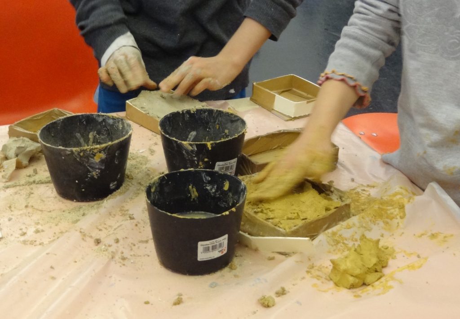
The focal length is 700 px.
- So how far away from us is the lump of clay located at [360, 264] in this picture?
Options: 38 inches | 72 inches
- 38 inches
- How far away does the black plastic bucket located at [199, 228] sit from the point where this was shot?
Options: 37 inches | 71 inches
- 37 inches
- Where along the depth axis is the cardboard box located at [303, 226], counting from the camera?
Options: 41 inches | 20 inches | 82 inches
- 41 inches
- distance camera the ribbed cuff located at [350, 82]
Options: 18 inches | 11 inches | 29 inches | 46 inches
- 46 inches
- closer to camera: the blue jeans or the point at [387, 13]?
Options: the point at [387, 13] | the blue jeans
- the point at [387, 13]
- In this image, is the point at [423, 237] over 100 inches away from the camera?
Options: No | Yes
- No
